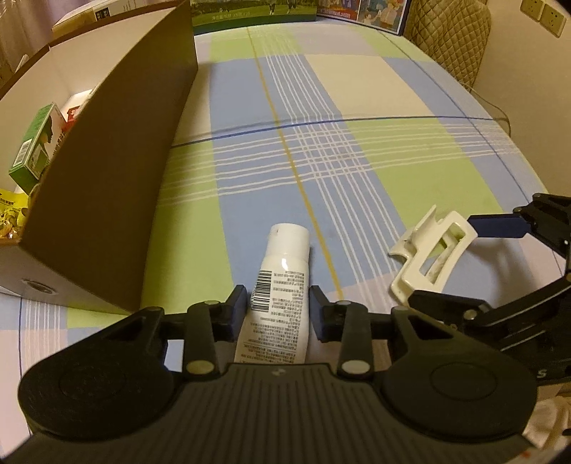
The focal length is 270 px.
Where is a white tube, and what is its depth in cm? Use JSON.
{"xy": [274, 332], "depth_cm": 12.6}
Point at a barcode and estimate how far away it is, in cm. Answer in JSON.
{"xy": [260, 295], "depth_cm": 13.7}
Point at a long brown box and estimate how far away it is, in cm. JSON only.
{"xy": [80, 253], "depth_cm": 9.9}
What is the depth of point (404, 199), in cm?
21.5
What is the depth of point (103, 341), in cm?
6.1
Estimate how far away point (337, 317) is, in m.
0.10
